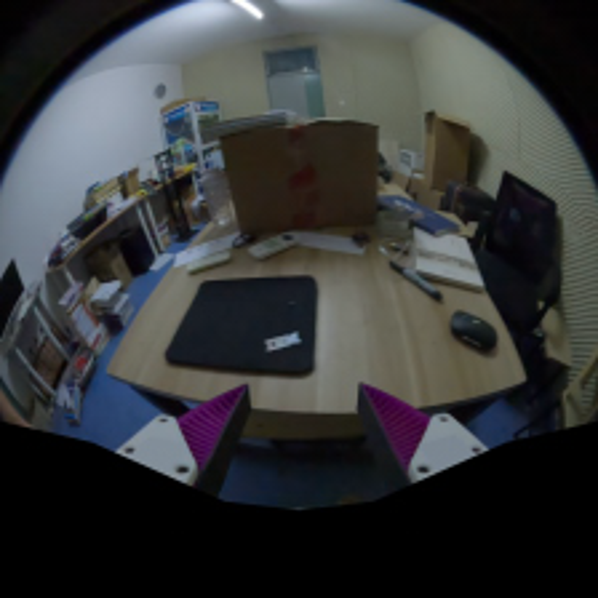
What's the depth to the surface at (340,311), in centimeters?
41.0 cm.
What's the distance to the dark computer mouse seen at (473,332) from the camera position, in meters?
0.304 m.
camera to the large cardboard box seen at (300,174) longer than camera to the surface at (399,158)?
No.
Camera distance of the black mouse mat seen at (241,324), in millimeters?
399 mm.
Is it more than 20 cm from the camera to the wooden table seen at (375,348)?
Yes.
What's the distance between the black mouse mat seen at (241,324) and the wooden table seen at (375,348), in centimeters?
22.7 cm.
